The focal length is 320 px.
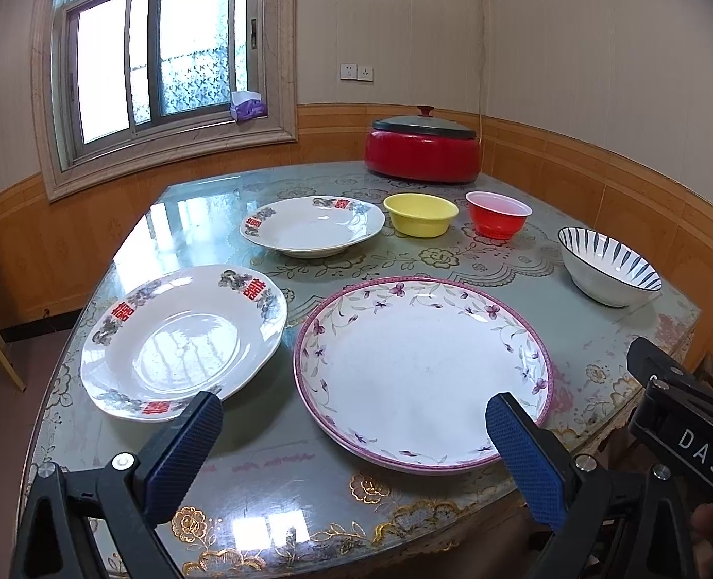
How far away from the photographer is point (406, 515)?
6.03 inches

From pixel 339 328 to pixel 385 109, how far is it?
1.51m

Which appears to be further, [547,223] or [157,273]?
[547,223]

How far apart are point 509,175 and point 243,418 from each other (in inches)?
70.19

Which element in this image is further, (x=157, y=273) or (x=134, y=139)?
(x=134, y=139)

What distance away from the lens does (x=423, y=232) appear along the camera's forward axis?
45.1cm

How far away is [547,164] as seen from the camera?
1.26 metres

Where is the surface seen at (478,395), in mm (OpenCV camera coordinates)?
(94, 81, 221)

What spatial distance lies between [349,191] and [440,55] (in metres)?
1.34

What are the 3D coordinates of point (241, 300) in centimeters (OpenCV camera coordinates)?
(-10.9, 1.0, 28.6)

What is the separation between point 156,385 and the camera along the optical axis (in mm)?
212

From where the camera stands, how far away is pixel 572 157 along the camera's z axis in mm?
1112

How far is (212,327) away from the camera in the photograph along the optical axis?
0.27 metres

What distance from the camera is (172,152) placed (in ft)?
3.96

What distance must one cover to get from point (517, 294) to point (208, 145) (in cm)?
143.1

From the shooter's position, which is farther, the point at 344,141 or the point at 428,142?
the point at 344,141

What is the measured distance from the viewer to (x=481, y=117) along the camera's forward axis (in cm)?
160.1

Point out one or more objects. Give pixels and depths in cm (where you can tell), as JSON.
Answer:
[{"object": "dark lid", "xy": [421, 125], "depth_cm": 68.2}, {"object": "blue-striped bowl", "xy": [609, 266], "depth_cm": 38.6}, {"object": "large flower-rimmed plate", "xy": [423, 369], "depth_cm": 24.5}, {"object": "red bowl", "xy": [498, 214], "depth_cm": 43.7}, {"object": "yellow bowl", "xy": [421, 214]}]
